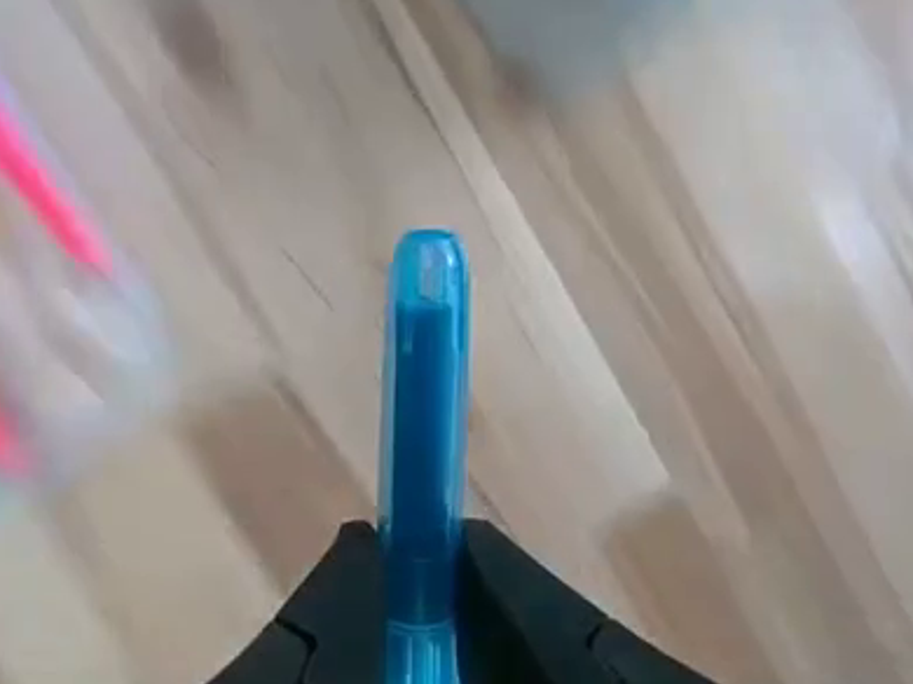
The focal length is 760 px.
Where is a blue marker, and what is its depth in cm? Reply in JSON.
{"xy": [422, 469], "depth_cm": 9.8}
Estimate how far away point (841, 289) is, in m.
0.261
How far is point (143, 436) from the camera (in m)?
0.245
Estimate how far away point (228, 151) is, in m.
0.246
